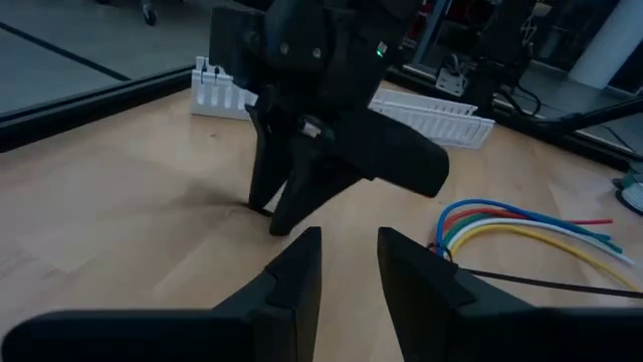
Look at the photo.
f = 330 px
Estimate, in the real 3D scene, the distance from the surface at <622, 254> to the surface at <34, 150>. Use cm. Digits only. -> 56.0
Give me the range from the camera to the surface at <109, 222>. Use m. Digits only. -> 0.215
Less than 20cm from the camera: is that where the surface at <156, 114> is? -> No
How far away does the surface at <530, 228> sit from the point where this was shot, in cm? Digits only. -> 34.5
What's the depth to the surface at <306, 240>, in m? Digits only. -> 0.091
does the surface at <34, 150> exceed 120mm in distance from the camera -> Yes
